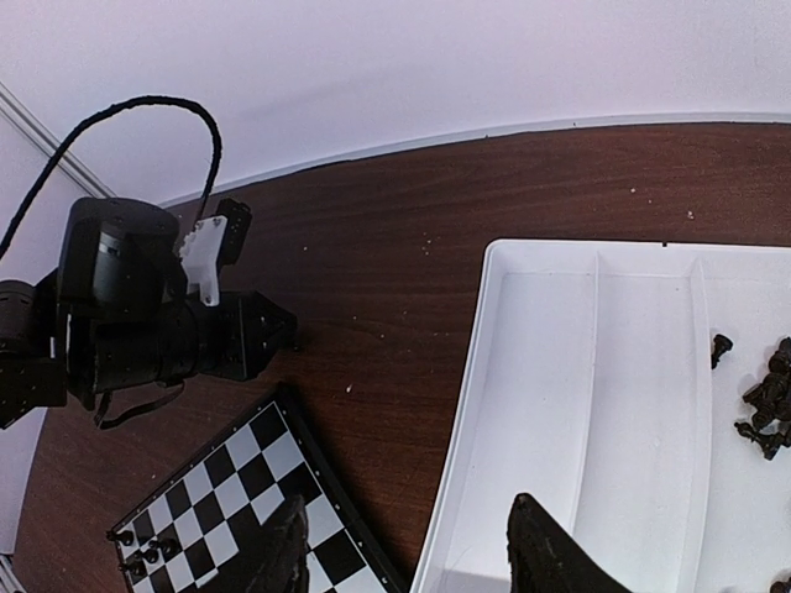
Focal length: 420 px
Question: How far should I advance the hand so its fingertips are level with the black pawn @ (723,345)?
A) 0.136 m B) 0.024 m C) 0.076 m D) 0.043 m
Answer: A

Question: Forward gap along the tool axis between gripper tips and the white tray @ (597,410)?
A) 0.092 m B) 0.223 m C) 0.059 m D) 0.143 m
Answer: D

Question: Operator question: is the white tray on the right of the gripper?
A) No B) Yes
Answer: B

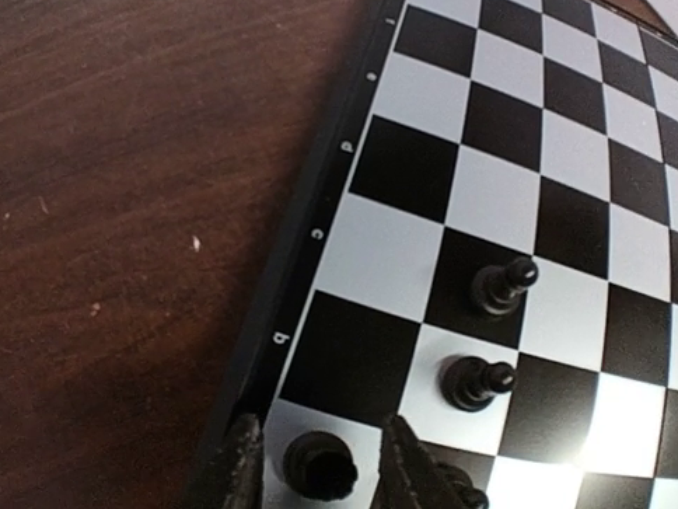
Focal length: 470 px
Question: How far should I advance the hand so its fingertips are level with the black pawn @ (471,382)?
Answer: 0.018 m

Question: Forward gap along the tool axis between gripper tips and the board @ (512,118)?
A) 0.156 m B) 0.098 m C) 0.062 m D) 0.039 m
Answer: B

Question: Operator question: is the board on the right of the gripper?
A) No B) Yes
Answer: B

